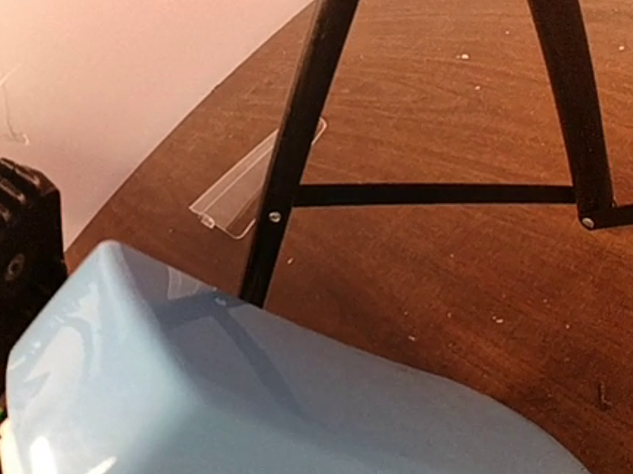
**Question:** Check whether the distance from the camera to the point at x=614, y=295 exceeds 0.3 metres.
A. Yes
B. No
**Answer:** B

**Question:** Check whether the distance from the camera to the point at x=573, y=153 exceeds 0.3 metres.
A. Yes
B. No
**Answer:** B

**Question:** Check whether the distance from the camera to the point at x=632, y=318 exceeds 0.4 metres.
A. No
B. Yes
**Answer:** A

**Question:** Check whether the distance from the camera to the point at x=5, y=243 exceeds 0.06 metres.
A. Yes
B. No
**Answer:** A

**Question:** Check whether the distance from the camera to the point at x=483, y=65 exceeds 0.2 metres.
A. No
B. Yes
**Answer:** B

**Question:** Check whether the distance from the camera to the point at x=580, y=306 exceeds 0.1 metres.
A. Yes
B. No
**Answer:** A

